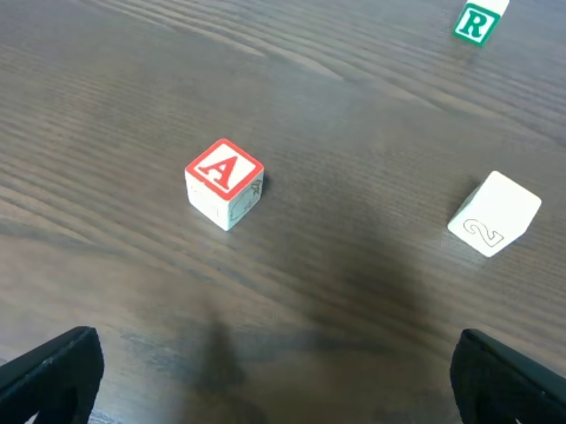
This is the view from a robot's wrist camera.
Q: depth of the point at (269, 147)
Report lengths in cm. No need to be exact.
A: 25 cm
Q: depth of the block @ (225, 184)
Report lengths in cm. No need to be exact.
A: 19 cm
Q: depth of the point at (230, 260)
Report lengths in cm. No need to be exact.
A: 20 cm
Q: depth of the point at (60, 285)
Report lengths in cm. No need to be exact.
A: 18 cm
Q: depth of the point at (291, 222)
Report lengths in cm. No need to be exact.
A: 22 cm
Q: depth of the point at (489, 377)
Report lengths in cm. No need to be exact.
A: 8 cm
